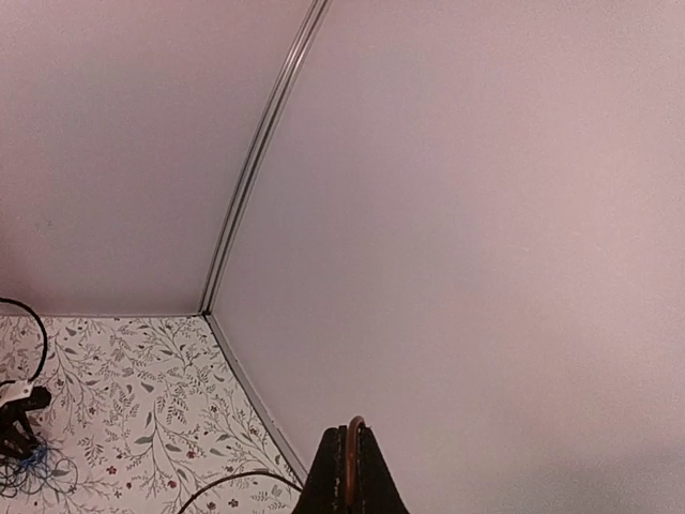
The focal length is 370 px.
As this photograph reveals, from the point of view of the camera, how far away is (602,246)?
32.0 centimetres

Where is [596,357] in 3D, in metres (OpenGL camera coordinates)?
(0.269, -0.109, -0.314)

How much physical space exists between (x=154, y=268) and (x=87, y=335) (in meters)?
0.240

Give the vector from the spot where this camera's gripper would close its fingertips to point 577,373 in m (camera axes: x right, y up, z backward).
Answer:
(0.253, -0.076, -0.234)

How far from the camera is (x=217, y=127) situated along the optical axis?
73.3cm

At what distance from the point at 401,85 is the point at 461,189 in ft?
0.680

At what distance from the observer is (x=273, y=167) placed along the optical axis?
30.35 inches

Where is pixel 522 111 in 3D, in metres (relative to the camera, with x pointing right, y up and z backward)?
(0.219, 0.175, -0.388)

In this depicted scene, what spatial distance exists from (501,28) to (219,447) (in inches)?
32.53

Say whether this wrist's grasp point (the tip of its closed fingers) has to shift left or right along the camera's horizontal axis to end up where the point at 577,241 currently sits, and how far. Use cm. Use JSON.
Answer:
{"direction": "right", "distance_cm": 25.2}

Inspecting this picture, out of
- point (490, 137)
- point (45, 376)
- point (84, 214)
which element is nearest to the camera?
point (490, 137)

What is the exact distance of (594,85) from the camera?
31.7 centimetres

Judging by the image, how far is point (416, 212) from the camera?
0.502 meters

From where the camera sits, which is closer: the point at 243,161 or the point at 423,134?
the point at 423,134

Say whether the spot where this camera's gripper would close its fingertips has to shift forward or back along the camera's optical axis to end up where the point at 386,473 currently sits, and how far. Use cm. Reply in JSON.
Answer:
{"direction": "back", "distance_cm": 2.5}

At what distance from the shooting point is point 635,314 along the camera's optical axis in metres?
0.288

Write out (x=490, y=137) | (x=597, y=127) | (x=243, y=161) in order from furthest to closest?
(x=243, y=161), (x=490, y=137), (x=597, y=127)

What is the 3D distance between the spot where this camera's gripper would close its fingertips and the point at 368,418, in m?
0.490

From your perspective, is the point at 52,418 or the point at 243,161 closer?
the point at 52,418

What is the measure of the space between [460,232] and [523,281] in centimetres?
10.5

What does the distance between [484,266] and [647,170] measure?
0.226 metres

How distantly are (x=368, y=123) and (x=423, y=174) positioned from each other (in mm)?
149

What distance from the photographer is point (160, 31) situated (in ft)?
1.788

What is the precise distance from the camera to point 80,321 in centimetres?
67.5

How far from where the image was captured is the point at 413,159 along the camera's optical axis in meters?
0.510

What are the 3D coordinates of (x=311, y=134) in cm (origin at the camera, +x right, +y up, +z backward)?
(-6.2, 23.4, -68.4)
